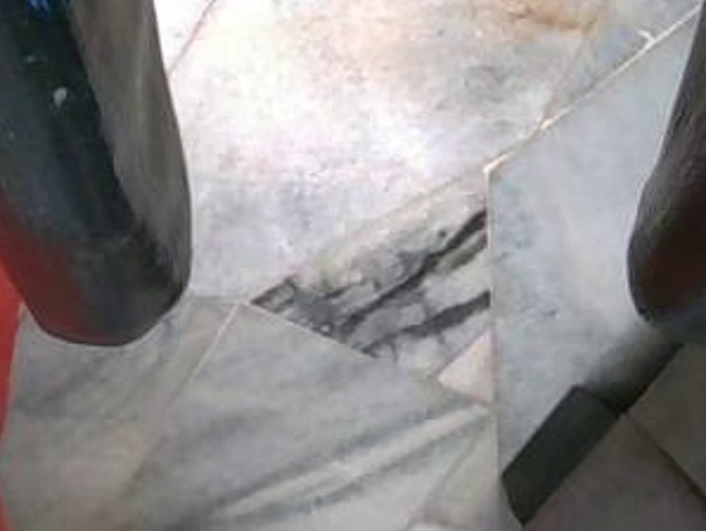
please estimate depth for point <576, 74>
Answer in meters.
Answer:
0.750
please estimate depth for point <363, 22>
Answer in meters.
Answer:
0.675
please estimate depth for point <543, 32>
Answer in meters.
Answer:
0.724
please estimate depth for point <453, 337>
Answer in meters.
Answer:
0.833
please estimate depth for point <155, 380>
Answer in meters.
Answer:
0.756
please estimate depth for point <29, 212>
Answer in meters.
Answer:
0.068
